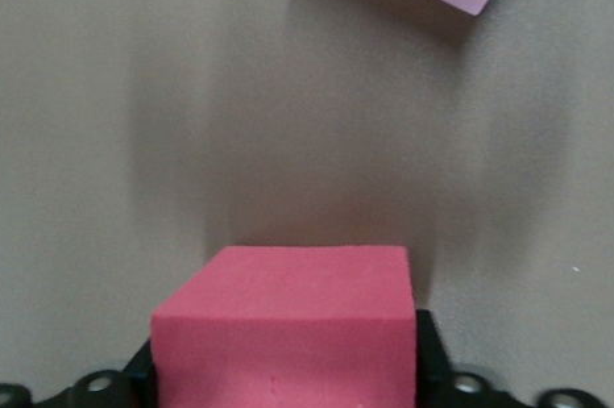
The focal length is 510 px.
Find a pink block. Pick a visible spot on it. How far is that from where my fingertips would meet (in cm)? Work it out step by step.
Where the fingertips would meet: pixel (300, 349), depth: about 16.4 cm
Pink block: pixel (285, 345), depth: about 11.7 cm
Ahead = object depth - fingertip depth = 11.7 - 16.4 = -4.7 cm
Right of the fingertips: about 0.0 cm
Down from the fingertips: about -1.9 cm
Distance = sqrt(ahead^2 + right^2 + down^2) = sqrt((-4.7)^2 + 0.0^2 + (-1.9)^2) = 5.1 cm
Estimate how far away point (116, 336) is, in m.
0.19
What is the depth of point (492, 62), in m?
0.16
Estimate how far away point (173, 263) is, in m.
0.18
